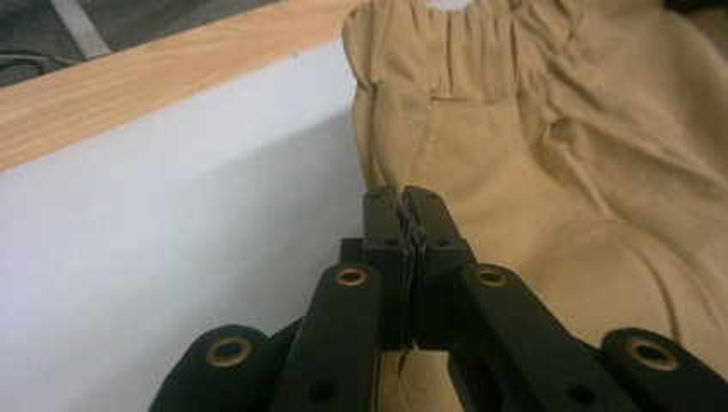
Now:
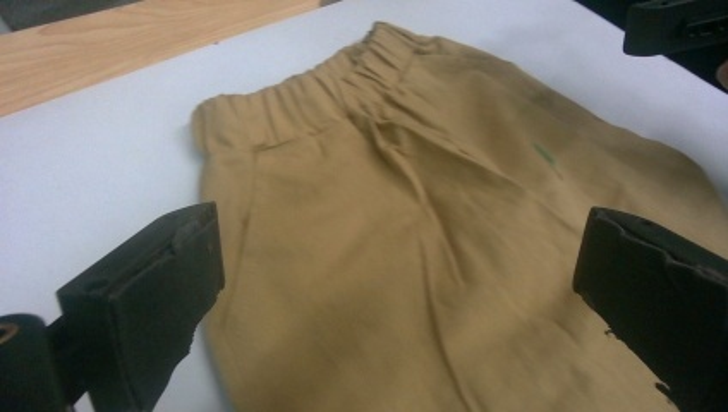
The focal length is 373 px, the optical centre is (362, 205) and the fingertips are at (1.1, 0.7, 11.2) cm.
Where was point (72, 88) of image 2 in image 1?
[173, 97]
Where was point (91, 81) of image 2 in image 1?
[188, 91]
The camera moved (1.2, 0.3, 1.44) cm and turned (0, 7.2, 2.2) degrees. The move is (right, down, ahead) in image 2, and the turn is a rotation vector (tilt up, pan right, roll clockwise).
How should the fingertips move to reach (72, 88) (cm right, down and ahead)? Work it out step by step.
In image 1: (173, 97)
Lens distortion: small
With the camera's turn undone = (173, 97) rotated by (0, -7.2, -2.2) degrees = (105, 97)
Disparity in x = 105 - 72 = 33 px
Pixels from centre = 105 - 362 = -257 px
Depth = (focal length × move right - pixels from centre × move ahead) / disparity = (373 × 1.2 - (-257) × 1.44) / 33 = (447.6 - (-370.08)) / 33 = 817.68 / 33 = 24.8 cm
Right of the camera ≈ -19.5 cm
Down from the camera ≈ -7.9 cm
Offset = (right, down, depth) - fingertips = (-19.5, -7.9, 24.8) - (1.1, 0.7, 11.2) = (-20.6, -8.6, 13.6) cm
Would the fingertips close on that exact spot? no
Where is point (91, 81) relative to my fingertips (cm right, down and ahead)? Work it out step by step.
In image 1: (188, 91)
Lens distortion: small
With the camera's turn undone = (188, 91) rotated by (0, -7.2, -2.2) degrees = (122, 91)
Disparity in x = 122 - 91 = 31 px
Pixels from centre = 122 - 362 = -240 px
Depth = (focal length × move right - pixels from centre × move ahead) / disparity = (373 × 1.2 - (-240) × 1.44) / 31 = (447.6 - (-345.6)) / 31 = 793.2 / 31 = 25.6 cm
Right of the camera ≈ -18.8 cm
Down from the camera ≈ -8.6 cm
Offset = (right, down, depth) - fingertips = (-18.8, -8.6, 25.6) - (1.1, 0.7, 11.2) = (-19.9, -9.3, 14.4) cm
Would the fingertips close on that exact spot? no
